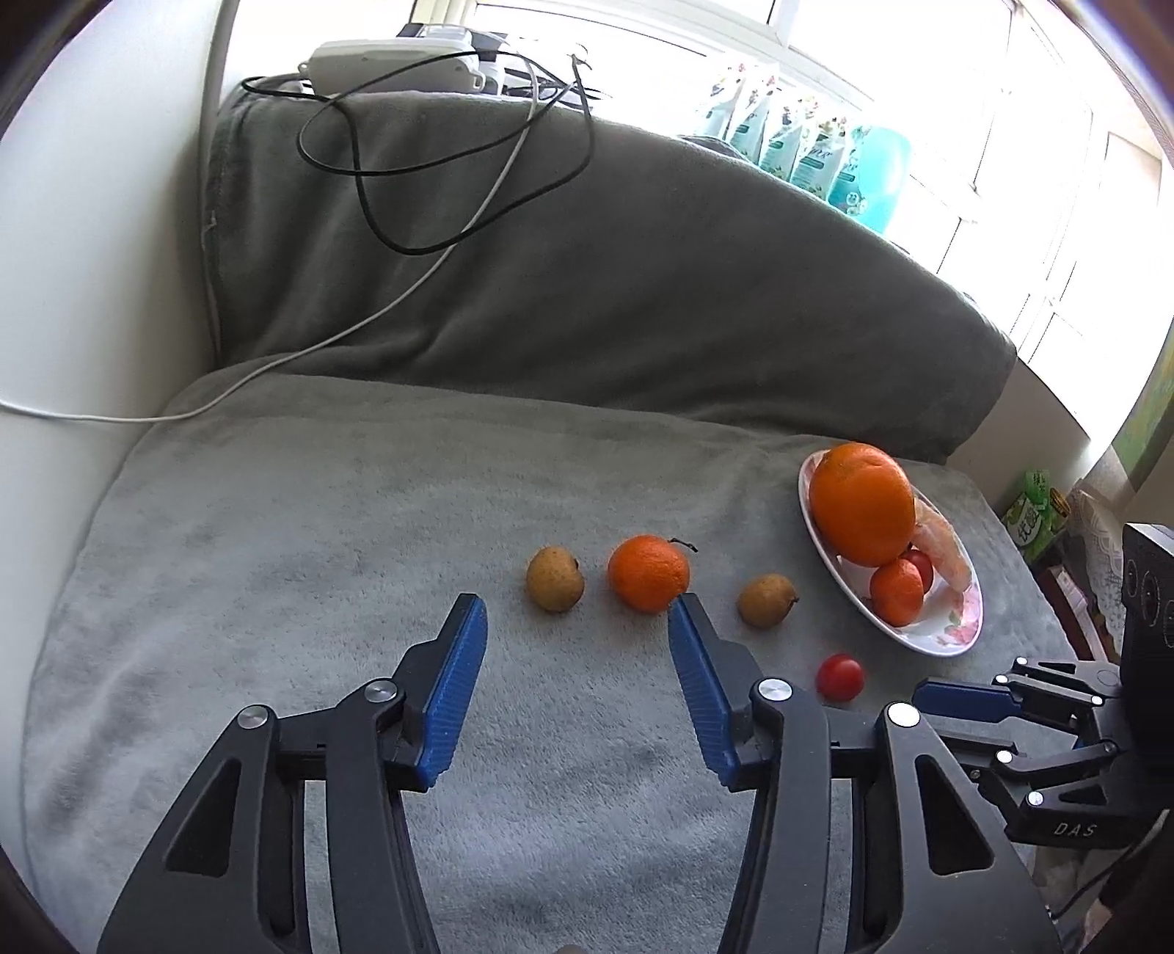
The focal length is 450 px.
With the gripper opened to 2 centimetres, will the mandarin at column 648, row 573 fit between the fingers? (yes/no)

no

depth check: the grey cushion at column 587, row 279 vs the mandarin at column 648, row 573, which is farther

the grey cushion

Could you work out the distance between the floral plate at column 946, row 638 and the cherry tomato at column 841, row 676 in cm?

~10.5 centimetres

